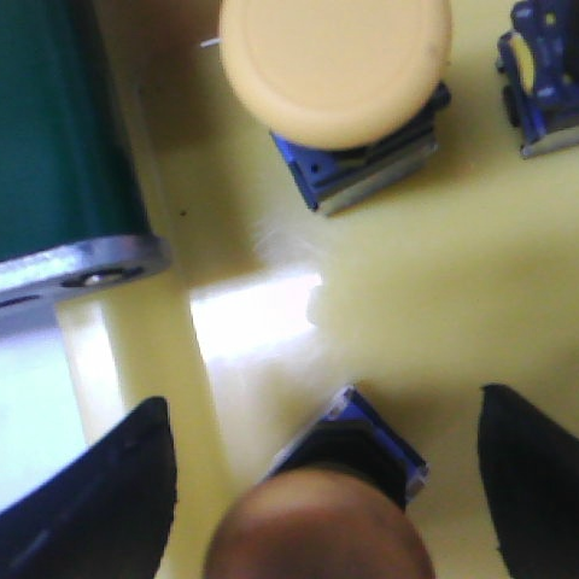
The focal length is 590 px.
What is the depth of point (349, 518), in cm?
9.3
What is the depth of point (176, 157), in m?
0.180
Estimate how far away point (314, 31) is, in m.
0.097
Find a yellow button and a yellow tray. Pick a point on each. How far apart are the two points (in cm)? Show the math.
Yellow button: at (333, 72), depth: about 9.7 cm
Yellow tray: at (550, 276), depth: about 16.8 cm
Gap across the image: about 7.1 cm
Depth gap = 16.8 - 9.7 = 7.1 cm
Total distance = sqrt(gap across the image^2 + depth gap^2) = sqrt(7.1^2 + 7.1^2) = 10.0 cm
